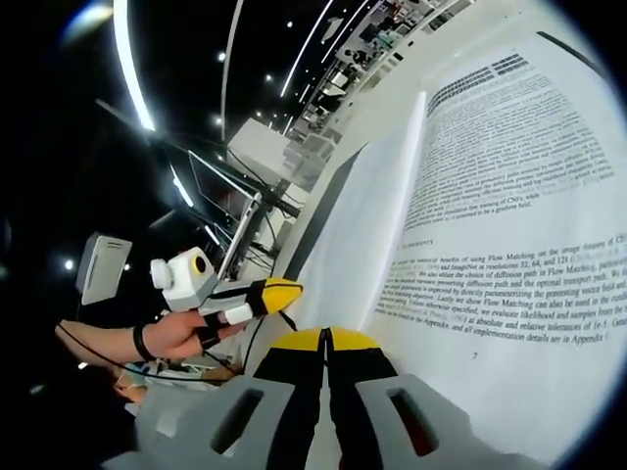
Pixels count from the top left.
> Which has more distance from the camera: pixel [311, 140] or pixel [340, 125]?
Pixel [311, 140]
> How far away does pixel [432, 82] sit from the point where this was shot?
21.3 cm
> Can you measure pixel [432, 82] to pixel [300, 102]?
516.5 cm
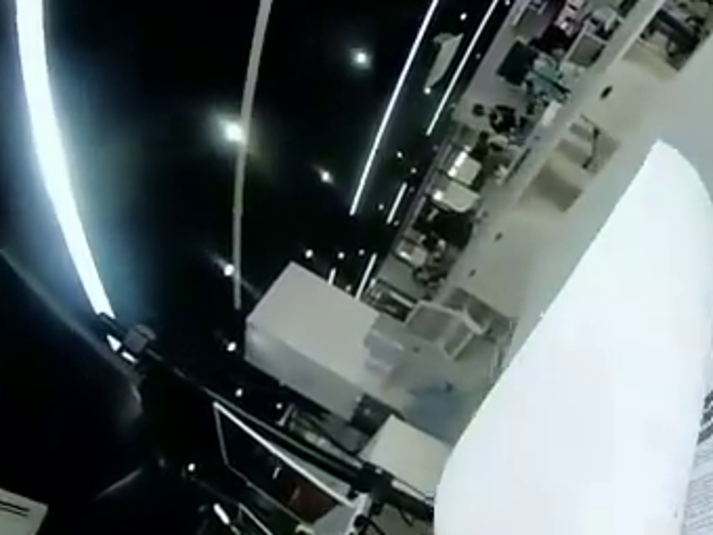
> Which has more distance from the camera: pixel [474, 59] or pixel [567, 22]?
Pixel [474, 59]
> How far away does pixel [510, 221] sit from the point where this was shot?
254.5 cm
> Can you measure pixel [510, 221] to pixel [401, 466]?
155.5 cm
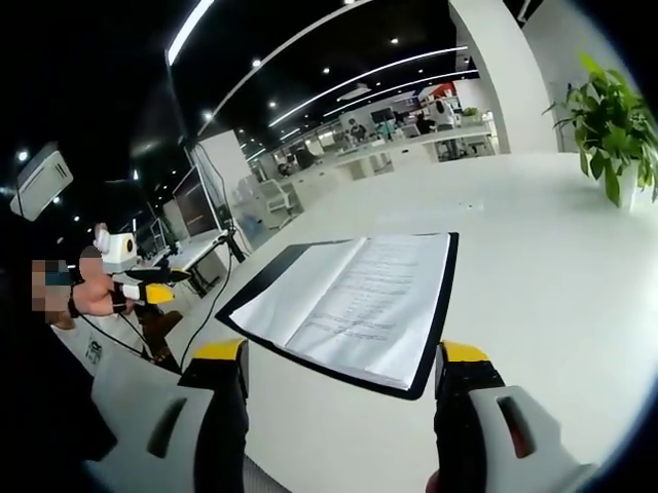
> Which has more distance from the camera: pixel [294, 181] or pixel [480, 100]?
Pixel [480, 100]
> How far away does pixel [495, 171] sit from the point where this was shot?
58.5 cm
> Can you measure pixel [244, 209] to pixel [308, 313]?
414.3 cm
